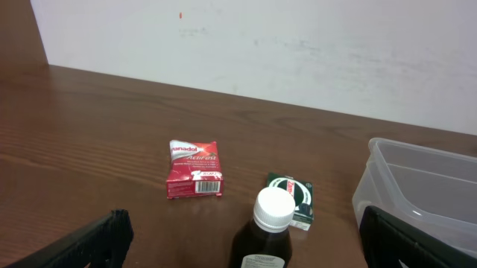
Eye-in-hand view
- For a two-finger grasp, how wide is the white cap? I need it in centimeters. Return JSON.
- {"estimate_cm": 2.8}
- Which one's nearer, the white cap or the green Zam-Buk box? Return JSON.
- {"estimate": "white cap"}
